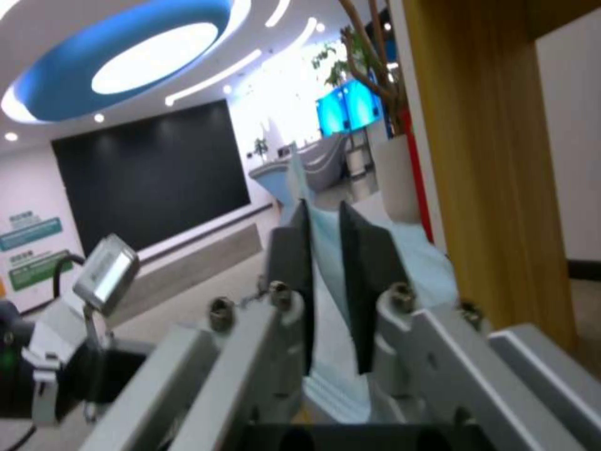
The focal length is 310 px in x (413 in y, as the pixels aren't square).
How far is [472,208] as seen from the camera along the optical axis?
521 mm

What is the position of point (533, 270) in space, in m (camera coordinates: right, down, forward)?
(0.476, 0.071, 0.616)

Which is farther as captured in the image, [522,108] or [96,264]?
[522,108]

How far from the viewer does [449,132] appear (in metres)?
0.494

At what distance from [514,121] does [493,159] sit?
0.322ft

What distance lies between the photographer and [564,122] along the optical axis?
0.838m

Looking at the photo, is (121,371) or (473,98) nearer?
(121,371)

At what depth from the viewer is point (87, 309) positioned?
208 mm

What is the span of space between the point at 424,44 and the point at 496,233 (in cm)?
29.0

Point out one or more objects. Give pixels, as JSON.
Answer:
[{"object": "mask", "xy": [416, 266]}]

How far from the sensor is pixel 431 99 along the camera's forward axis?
47.9 cm

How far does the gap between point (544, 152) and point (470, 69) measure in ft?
0.887

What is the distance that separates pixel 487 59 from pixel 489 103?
2.38 inches

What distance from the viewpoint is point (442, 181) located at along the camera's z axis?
1.605 feet

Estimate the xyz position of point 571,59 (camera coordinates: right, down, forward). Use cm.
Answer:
(71.3, -32.7, 79.3)

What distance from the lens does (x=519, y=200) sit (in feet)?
1.954

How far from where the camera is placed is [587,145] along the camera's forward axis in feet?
2.661
